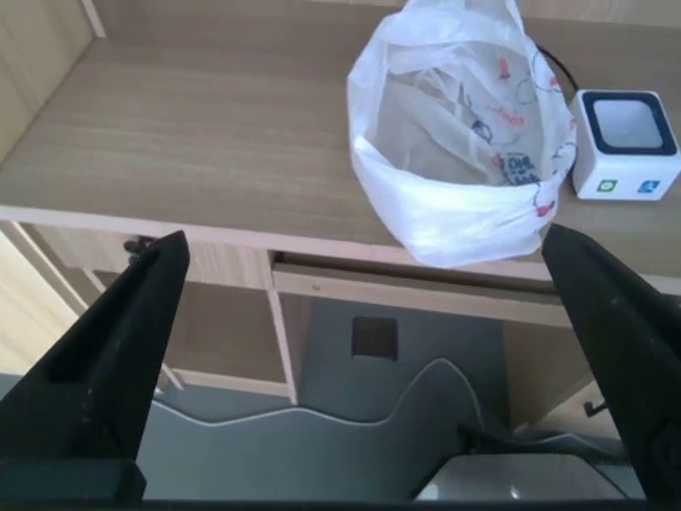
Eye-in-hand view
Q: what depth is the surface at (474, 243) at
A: 43.0 centimeters
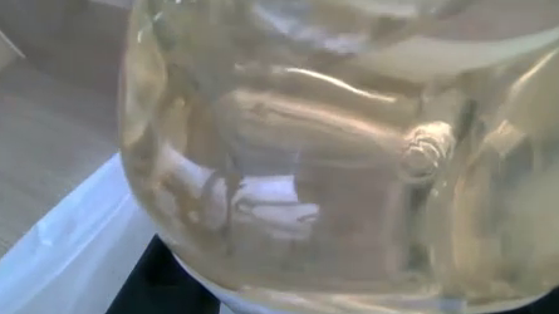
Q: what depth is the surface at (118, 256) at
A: 33.9 centimeters
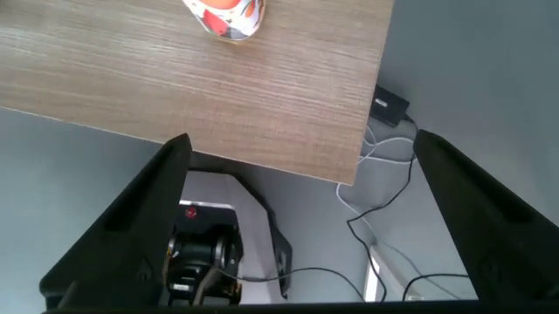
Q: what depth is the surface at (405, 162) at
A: 98.3 centimeters
